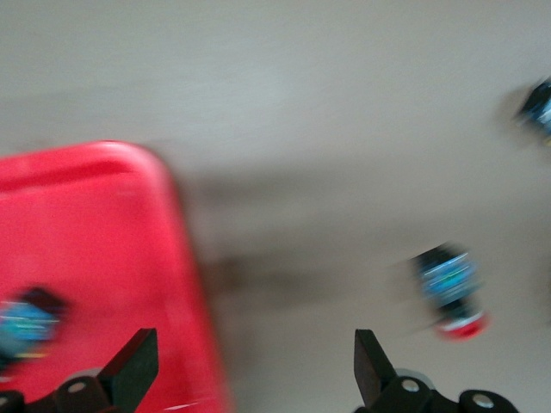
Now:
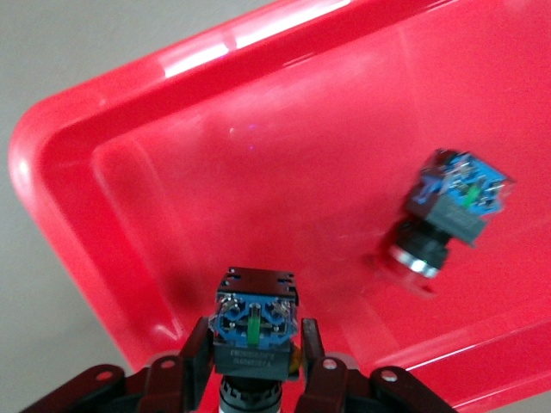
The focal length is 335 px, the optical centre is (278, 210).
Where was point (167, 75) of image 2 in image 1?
out of view
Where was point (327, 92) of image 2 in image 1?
out of view
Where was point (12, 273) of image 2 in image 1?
out of view
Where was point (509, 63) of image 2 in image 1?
[86, 240]
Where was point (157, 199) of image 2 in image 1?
out of view
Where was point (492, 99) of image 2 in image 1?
[77, 261]
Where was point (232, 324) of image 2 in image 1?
moved
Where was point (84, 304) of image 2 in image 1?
out of view
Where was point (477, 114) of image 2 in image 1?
[66, 270]
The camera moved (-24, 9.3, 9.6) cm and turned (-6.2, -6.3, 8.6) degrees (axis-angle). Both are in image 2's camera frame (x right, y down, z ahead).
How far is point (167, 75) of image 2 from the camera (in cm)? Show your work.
Same point in image 1: out of view, so can't triangulate
Depth by eye ≈ 13.7 cm
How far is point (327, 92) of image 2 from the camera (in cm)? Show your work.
Same point in image 1: out of view, so can't triangulate
Depth by eye ≈ 17.5 cm
